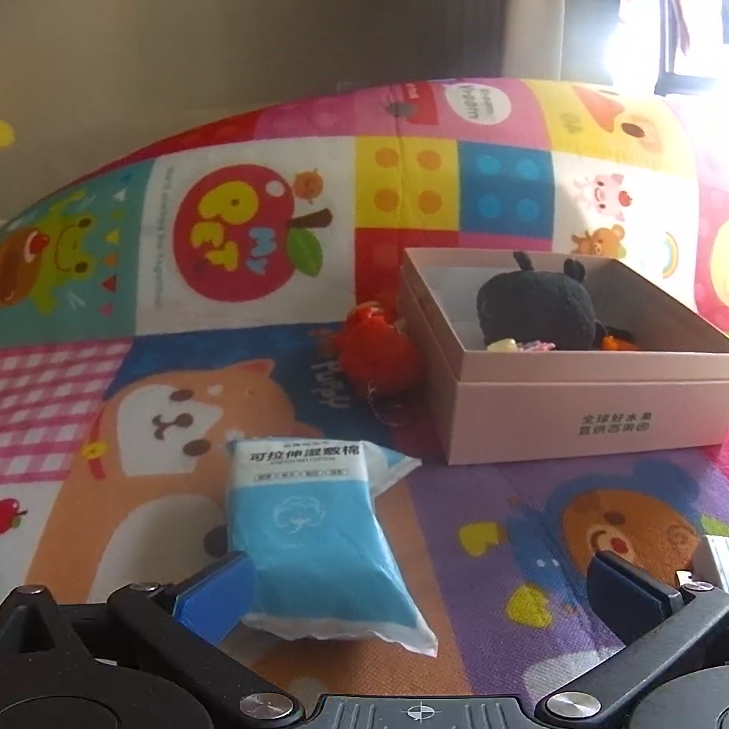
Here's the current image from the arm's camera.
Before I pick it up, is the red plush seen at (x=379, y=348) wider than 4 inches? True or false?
False
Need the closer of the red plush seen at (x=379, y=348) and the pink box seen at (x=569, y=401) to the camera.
pink box
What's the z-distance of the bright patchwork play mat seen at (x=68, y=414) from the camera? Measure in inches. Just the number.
12.0
